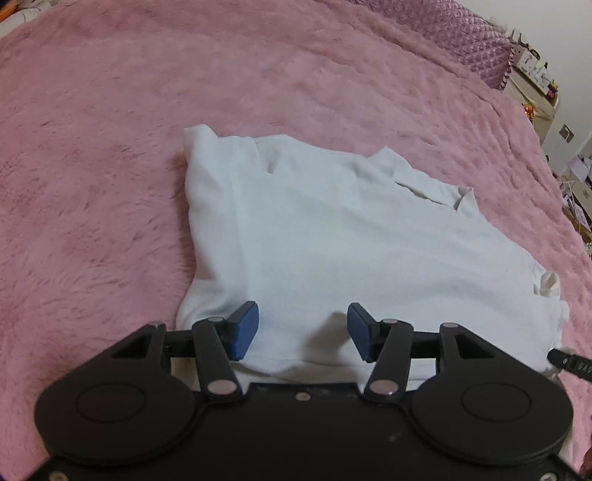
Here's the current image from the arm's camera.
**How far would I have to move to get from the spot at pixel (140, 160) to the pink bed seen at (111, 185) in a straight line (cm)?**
3.9 cm

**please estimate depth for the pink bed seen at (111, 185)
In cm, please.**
17.5 cm

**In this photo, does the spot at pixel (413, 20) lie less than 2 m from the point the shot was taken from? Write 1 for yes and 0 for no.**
1

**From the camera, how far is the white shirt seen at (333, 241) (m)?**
0.205 m

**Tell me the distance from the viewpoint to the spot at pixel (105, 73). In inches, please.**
11.2 in

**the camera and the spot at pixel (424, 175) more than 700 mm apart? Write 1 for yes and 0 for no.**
0

